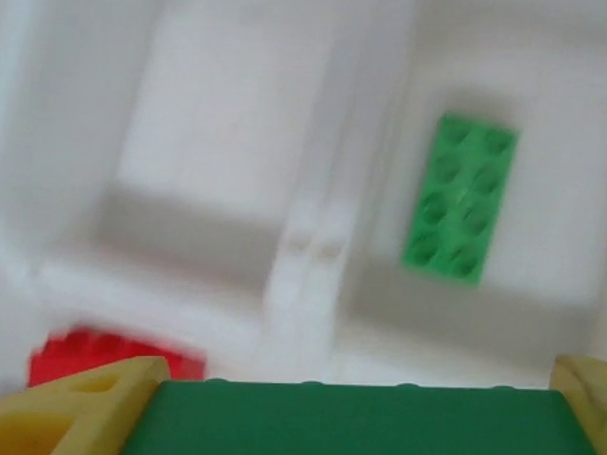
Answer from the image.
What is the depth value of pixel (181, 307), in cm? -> Relative to the camera, pixel (181, 307) sits at a depth of 22 centimeters.
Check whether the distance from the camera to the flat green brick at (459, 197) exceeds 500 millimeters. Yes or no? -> No.
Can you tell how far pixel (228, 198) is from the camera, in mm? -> The range from the camera to pixel (228, 198) is 256 millimeters.
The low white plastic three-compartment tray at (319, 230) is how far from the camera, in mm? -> The distance from the camera to the low white plastic three-compartment tray at (319, 230) is 172 millimeters.
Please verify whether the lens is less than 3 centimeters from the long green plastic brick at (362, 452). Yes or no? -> No.
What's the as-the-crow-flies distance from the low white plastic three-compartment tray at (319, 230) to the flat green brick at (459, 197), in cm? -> The straight-line distance between the low white plastic three-compartment tray at (319, 230) and the flat green brick at (459, 197) is 7 centimeters.
